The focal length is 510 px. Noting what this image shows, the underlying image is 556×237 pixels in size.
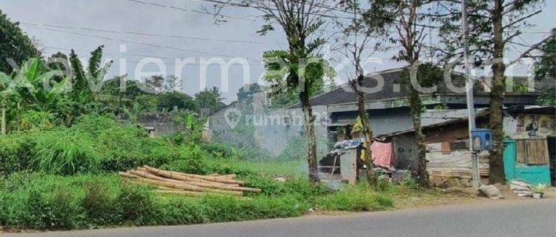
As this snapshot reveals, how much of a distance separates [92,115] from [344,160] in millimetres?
8378

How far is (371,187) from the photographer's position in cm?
1188

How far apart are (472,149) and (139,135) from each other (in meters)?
9.81

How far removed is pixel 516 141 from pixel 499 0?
6.16 meters

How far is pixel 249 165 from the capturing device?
51.3 ft

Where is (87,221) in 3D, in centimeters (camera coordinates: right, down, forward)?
(-287, 155, 766)

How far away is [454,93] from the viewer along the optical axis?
20.0 meters

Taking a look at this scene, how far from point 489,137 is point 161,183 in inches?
335

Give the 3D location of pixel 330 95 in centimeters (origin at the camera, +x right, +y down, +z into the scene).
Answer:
(281, -122, 2741)

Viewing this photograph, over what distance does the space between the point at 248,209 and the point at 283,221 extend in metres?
0.67

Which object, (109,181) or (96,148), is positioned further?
(96,148)

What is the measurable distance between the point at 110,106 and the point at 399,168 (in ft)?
36.2

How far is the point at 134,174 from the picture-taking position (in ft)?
39.0

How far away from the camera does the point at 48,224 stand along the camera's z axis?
7.41 metres

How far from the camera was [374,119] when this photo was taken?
74.2 feet

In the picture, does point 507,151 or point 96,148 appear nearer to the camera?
point 96,148

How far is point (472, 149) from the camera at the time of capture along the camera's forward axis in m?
13.6

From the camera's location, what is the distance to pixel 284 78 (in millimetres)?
12172

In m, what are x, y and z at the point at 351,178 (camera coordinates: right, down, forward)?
(2.41, 1.97, 16.80)

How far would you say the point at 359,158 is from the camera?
16625 mm

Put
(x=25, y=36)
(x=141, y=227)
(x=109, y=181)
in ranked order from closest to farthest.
1. (x=141, y=227)
2. (x=109, y=181)
3. (x=25, y=36)

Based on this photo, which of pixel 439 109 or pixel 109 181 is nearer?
pixel 109 181

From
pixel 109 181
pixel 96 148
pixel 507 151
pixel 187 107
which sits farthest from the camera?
pixel 187 107
